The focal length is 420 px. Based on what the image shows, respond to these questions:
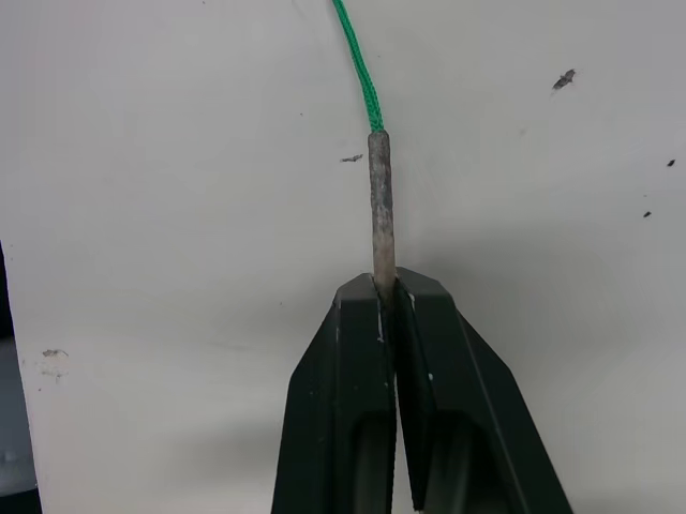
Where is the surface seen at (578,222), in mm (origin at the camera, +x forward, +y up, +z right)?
(103, 8, 58)

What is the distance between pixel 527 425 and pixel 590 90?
0.091 m

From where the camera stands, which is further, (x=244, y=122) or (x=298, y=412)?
(x=244, y=122)

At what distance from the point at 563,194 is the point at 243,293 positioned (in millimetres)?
85

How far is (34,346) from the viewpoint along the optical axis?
4.43 inches

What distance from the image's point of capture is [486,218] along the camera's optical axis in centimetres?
10.4

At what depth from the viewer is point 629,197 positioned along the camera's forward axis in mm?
103

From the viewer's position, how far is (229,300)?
0.108 metres

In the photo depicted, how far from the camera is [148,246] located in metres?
0.113

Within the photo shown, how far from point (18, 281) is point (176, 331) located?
4.9 cm

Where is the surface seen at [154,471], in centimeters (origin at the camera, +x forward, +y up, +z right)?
(10.4, -5.5, -4.7)

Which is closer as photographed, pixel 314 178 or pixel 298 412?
pixel 298 412

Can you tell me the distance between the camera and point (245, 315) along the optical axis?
4.22 inches

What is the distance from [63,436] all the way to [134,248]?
0.170 feet

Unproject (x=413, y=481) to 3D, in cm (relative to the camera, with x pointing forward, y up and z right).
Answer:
(7.0, -3.9, 1.2)

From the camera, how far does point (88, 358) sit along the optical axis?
0.111 meters

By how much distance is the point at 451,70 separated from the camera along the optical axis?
0.360 feet

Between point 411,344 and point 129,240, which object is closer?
point 411,344

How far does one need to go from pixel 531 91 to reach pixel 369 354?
0.279ft

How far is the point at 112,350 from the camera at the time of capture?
11.0 cm
